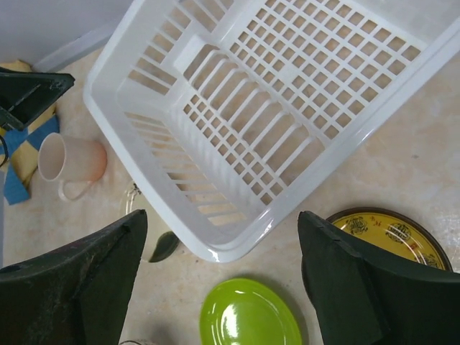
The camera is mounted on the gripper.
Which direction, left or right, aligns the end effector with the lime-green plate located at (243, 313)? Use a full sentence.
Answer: Compared with the jaws, the lime-green plate located at (243, 313) is off to the right.
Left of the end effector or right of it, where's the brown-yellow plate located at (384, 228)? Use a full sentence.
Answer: The lateral correction needed for the brown-yellow plate located at (384, 228) is to the right.
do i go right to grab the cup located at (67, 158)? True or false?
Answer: false
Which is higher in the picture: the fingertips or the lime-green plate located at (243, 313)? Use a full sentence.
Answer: The fingertips are higher in the picture.
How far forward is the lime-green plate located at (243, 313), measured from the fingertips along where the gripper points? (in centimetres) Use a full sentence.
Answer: The axial distance from the jaws to the lime-green plate located at (243, 313) is 2.2 centimetres.
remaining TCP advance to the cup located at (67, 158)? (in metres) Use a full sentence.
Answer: Depth-wise, along the approach, the cup located at (67, 158) lies in front of the fingers by 0.250 metres.
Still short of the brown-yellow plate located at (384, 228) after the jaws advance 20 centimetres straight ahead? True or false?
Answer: false
